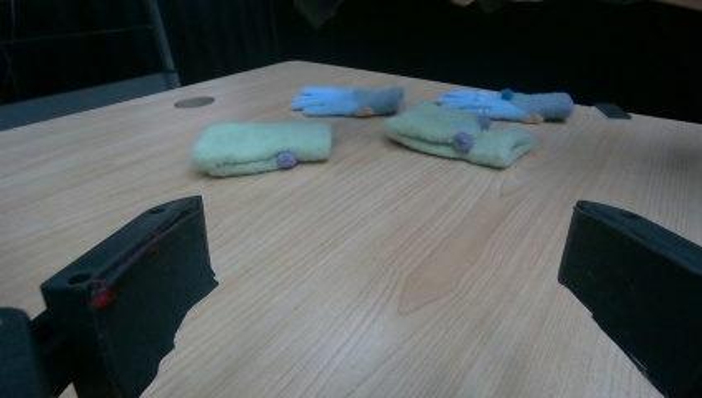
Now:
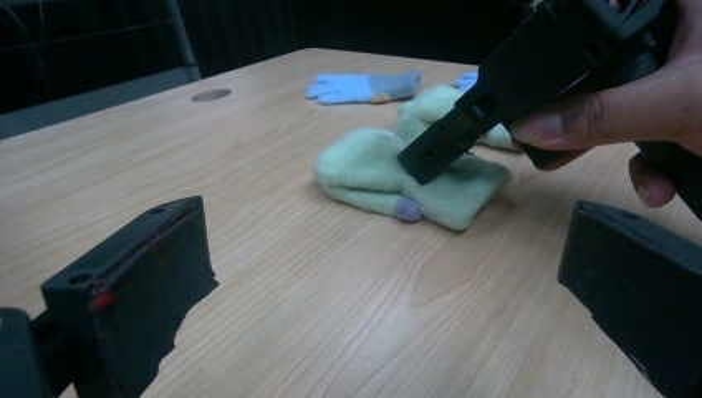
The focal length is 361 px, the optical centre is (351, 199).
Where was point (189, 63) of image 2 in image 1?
[169, 70]
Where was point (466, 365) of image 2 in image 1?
[452, 372]
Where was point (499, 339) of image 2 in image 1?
[483, 346]
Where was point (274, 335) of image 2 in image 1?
[261, 343]
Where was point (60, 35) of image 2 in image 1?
[32, 34]
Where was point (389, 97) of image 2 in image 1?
[374, 111]
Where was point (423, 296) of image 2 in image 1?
[409, 304]
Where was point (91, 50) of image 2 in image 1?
[66, 51]
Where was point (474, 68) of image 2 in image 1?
[456, 88]
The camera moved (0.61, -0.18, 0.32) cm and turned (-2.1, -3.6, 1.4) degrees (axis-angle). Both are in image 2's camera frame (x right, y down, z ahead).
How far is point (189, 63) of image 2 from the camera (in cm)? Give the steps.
Same point in image 1: (169, 70)
Lens distortion: small
Without the rotation = (169, 70) rotated by (2.1, 3.6, -1.4) degrees = (191, 63)
Parallax in x = 191 - 189 = 2 px, too small to triangulate
Estimated depth ≈ 154.5 cm
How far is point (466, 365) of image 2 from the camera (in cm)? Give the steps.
Same point in image 1: (452, 372)
Lens distortion: small
Without the rotation = (452, 372) rotated by (2.1, 3.6, -1.4) degrees = (479, 356)
Parallax in x = 479 - 466 = 13 px
Pixels from centre = 479 - 351 = 128 px
Depth = (focal length × move right - pixels from centre × move ahead) / parallax = (361 × 0.61 - 128 × 0.32) / 13 = (220.21 - 40.96) / 13 = 179.25 / 13 = 13.8 cm
